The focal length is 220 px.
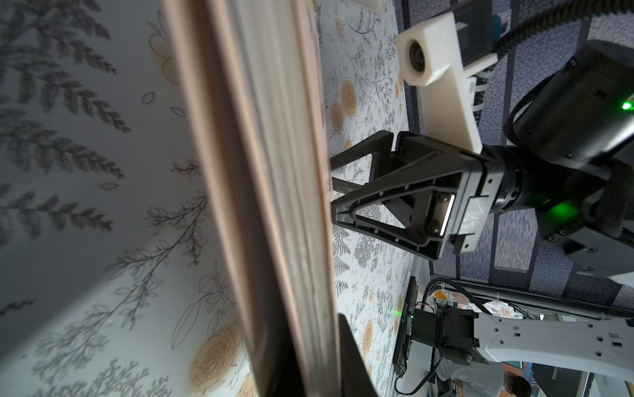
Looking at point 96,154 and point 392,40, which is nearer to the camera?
point 96,154

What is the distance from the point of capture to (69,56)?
7.9 centimetres

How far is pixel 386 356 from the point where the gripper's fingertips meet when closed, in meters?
0.389

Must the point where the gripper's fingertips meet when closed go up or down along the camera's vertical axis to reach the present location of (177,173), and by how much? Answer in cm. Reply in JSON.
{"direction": "up", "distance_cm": 6.1}

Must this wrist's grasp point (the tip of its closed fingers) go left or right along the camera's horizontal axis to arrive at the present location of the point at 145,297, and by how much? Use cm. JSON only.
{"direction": "left", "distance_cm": 7.8}

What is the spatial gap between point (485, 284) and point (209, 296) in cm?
93.8

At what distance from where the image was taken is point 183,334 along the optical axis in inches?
4.42

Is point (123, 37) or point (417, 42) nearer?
point (123, 37)

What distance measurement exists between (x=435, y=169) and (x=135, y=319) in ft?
0.563

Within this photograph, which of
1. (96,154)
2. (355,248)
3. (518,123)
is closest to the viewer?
(96,154)

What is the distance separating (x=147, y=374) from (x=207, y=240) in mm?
59

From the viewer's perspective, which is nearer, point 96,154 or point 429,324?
point 96,154

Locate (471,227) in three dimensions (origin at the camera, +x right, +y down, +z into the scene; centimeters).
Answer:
(10.2, 1.9, 15.0)

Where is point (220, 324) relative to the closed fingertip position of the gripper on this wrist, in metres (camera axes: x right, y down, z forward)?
(-0.058, 0.019, 0.034)

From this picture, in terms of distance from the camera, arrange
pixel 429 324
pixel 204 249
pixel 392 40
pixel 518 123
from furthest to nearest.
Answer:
pixel 429 324, pixel 392 40, pixel 518 123, pixel 204 249

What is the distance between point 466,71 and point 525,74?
45.6 cm

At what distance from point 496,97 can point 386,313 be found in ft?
1.547

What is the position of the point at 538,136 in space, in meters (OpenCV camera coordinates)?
(0.155, -0.040, 0.158)

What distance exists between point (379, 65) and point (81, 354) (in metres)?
0.410

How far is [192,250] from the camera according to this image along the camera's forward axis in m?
0.116

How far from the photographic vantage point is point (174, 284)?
109mm

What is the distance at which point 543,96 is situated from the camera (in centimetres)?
15.6

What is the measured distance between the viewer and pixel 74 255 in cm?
8.1

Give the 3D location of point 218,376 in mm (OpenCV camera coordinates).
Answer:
(-59, 97, 128)

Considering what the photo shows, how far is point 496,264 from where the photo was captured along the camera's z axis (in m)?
0.714

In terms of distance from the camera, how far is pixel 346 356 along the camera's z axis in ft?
0.197

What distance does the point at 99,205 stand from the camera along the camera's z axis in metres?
0.086
